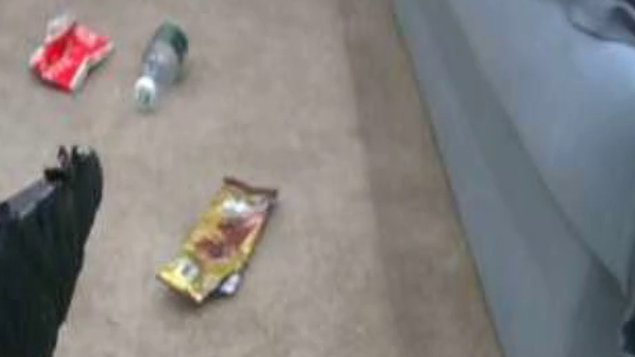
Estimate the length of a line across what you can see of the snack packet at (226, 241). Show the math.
Real span ≈ 7.8 cm
Opposite edges: (198, 221), (249, 257)
Span in the image = √((249 - 198)² + (257 - 221)²) = 62 px
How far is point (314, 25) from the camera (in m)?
1.379
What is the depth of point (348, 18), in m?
1.422
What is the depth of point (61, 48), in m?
1.108
